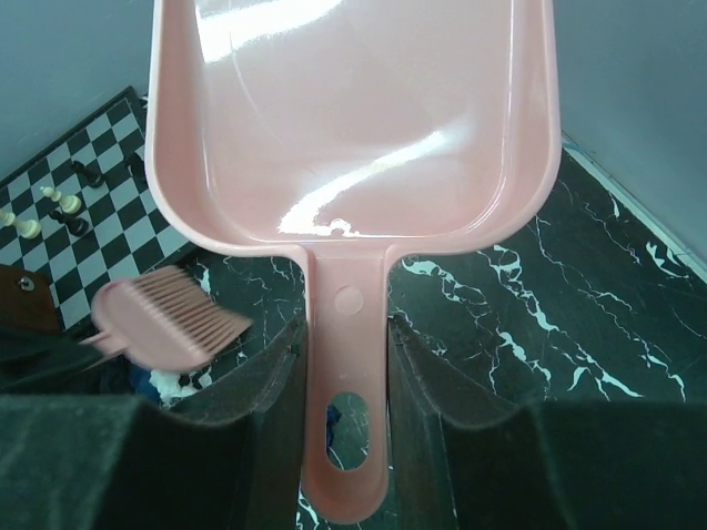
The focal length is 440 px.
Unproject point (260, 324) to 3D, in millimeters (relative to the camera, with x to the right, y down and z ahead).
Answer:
(-95, 61, 444)

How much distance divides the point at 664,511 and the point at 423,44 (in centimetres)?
17.1

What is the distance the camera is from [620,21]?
0.313 metres

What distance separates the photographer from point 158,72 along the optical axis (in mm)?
148

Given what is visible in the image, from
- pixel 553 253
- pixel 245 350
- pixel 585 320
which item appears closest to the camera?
pixel 585 320

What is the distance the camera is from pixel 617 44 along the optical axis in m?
0.326

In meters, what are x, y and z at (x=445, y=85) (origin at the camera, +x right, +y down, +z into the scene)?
(0.035, -0.069, 0.167)

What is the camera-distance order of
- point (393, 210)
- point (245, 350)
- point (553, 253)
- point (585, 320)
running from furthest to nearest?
point (245, 350)
point (553, 253)
point (585, 320)
point (393, 210)

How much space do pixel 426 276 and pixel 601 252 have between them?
15.2 cm

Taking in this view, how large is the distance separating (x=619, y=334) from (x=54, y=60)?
714mm

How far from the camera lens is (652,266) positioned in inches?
14.10

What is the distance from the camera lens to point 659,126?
0.331m

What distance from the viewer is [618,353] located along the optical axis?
342 millimetres

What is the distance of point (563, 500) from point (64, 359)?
364 mm

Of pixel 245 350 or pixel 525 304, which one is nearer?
pixel 525 304

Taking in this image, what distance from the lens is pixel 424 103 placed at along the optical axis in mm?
167

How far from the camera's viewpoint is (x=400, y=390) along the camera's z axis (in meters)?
0.092

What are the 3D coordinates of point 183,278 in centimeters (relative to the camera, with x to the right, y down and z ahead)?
(-18.5, 1.5, 47.3)

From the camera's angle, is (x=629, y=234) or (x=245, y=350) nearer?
(x=629, y=234)

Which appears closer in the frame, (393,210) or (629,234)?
(393,210)

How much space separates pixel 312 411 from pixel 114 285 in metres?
0.349

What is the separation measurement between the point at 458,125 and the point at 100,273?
481 millimetres

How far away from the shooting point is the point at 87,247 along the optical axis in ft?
1.728
